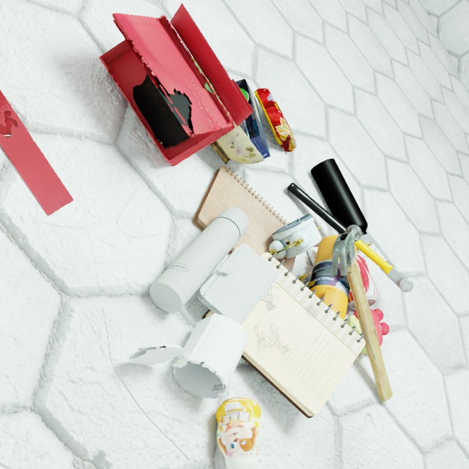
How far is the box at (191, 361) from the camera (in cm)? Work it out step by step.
Edge pixels: (138, 349), (224, 392)
True size parallel to the image plane ≈ 12.9 cm
Apparent size = √((224 - 138)² + (392 - 349)²) = 96 px
Focal length ≈ 600 px
Depth = focal length · true size / apparent size = 600 · 12.9 / 96 = 80.6 cm
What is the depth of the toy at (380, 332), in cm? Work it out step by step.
Edge pixels: (348, 314), (367, 354)
True size parallel to the image plane ≈ 8.8 cm
Apparent size = √((367 - 348)² + (354 - 314)²) = 44 px
Depth = focal length · true size / apparent size = 600 · 8.8 / 44 = 120.0 cm
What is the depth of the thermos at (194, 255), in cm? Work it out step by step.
Edge pixels: (243, 211), (157, 307)
True size parallel to the image plane ≈ 19.6 cm
Apparent size = √((243 - 157)² + (307 - 211)²) = 129 px
Depth = focal length · true size / apparent size = 600 · 19.6 / 129 = 91.2 cm
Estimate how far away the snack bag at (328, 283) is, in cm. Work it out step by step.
Edge pixels: (326, 237), (344, 319)
True size parallel to the image plane ≈ 16.9 cm
Apparent size = √((344 - 326)² + (319 - 237)²) = 84 px
Depth = focal length · true size / apparent size = 600 · 16.9 / 84 = 120.7 cm
